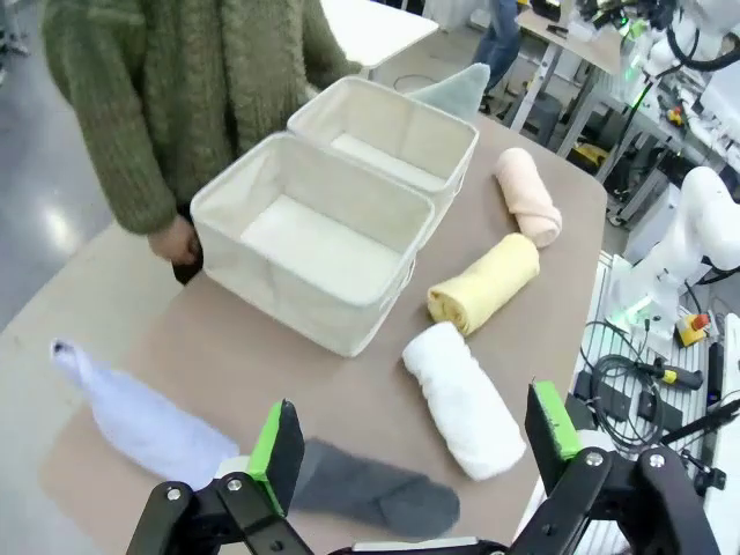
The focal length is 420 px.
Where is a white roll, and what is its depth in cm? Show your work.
Location: (463, 399)
Edges: (433, 420), (493, 383)
Apparent size = √((493 - 433)² + (420 - 383)²) = 70 px
Real size ≈ 9.1 cm
Depth = focal length · real size / apparent size = 420 · 9.1 / 70 = 54.6 cm
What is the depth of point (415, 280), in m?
0.68
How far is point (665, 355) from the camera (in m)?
0.84
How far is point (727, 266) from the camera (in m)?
0.60
